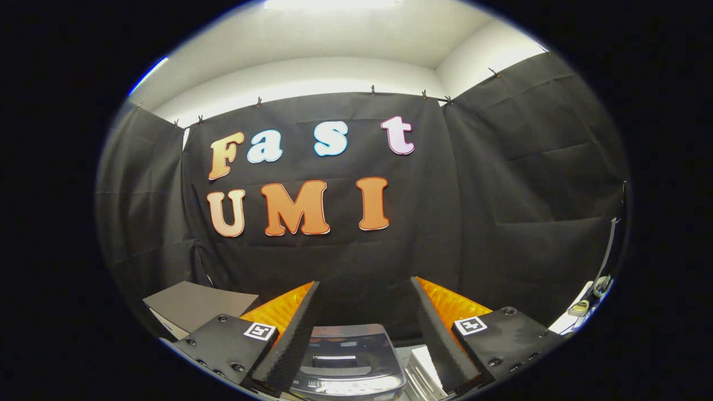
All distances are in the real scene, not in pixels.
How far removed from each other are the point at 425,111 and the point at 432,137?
0.851ft

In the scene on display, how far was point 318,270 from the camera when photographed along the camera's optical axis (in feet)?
3.092

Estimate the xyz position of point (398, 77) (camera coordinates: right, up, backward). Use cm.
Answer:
(36.3, 128.7, -129.9)

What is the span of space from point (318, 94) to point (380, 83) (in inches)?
22.52

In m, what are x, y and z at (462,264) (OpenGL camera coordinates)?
(0.654, -0.451, -0.953)

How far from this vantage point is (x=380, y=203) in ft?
3.214

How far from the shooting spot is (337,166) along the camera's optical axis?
0.996m

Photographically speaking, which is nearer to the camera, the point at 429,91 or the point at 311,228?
the point at 311,228

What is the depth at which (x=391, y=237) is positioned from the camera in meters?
0.963

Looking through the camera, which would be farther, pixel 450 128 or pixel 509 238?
pixel 450 128

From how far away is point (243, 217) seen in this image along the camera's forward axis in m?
0.958

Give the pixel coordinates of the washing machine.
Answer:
(348,360)

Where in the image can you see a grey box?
(193, 304)

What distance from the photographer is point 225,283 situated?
3.206 feet

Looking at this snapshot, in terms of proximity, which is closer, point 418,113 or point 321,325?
point 321,325

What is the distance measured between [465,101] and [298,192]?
4.307 ft

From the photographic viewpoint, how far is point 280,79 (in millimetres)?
1182

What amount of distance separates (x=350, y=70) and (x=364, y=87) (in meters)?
0.315

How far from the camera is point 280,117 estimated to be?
1043 mm
